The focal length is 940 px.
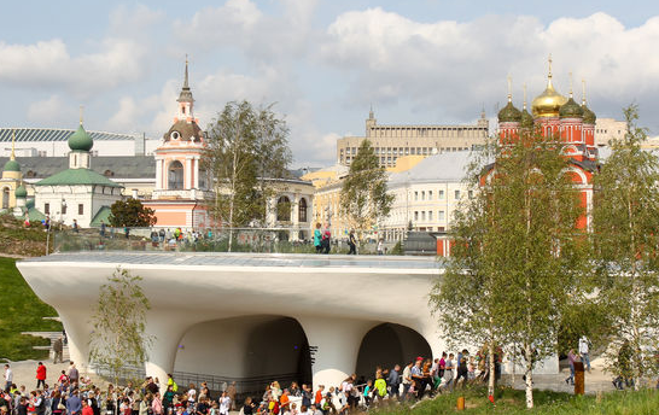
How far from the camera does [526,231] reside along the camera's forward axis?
20160 mm

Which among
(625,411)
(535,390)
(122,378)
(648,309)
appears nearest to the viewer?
(625,411)

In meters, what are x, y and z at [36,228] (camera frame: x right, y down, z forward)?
(-23.37, 1.69, 74.41)

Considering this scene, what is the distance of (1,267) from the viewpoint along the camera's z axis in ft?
199

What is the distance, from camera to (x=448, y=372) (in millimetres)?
26689

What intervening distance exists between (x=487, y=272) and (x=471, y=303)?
37.8 inches

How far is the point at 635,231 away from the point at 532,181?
238cm

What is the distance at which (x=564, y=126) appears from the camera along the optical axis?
52.4 meters

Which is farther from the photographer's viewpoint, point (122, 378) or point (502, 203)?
point (122, 378)

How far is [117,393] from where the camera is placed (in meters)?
24.5

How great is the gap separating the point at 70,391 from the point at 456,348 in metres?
10.8

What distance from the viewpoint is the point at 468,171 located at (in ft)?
73.3

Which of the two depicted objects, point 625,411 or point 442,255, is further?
point 442,255

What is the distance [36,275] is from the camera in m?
33.5

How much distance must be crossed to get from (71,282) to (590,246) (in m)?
19.1

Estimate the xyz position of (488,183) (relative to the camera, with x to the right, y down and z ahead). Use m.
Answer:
(3.66, -0.54, 21.83)

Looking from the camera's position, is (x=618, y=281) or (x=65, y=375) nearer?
(x=618, y=281)

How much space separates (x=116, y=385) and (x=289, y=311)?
782 cm

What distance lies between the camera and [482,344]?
861 inches

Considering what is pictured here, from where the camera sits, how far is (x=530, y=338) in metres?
20.2

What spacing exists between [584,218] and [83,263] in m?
16.4

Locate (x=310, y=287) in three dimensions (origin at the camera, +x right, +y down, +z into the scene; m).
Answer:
(-0.57, 2.44, 28.64)

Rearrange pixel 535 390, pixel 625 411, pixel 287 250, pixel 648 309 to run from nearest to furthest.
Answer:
pixel 625 411 → pixel 648 309 → pixel 535 390 → pixel 287 250
